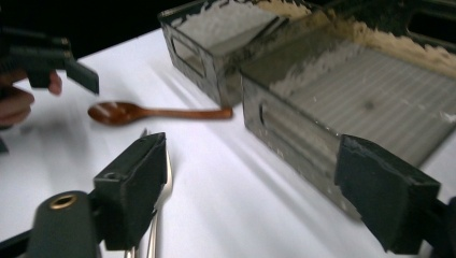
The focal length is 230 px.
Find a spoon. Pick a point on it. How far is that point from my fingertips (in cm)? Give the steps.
Where the fingertips would meet: at (246, 142), depth ≈ 11.2 cm
Spoon: at (145, 113), depth ≈ 29.0 cm
Forward = object depth − fingertip depth = 29.0 − 11.2 = 17.8 cm
Right of the fingertips ≈ -11.1 cm
Down from the fingertips ≈ -2.6 cm
Straight-line distance = √(forward² + right² + down²) = √(17.8² + (-11.1)² + (-2.6)²) = 21.1 cm
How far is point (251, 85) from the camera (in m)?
0.206
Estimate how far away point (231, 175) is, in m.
0.226
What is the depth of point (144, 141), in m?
0.086
